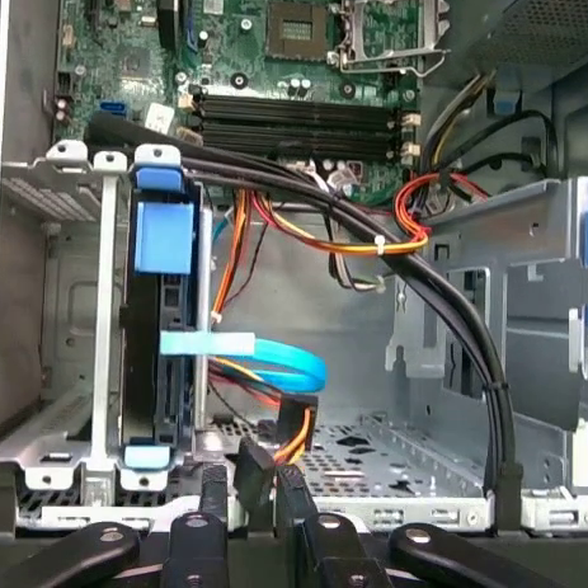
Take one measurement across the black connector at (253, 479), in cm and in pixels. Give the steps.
True size ≈ 2.2 cm
Edge pixels: (248, 511), (259, 446)
Size in pixels = √((259 − 248)² + (511 − 446)²) = 66 px
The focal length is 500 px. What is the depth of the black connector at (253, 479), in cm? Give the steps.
Distance = focal length × true size ÷ size in pixels = 500 × 2.2 ÷ 66 = 16.7 cm
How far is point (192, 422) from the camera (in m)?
0.20
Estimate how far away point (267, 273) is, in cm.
35.4
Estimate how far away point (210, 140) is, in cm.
32.8
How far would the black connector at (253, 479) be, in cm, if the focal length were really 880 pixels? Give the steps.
Distance = focal length × true size ÷ size in pixels = 880 × 2.2 ÷ 66 = 29.3 cm
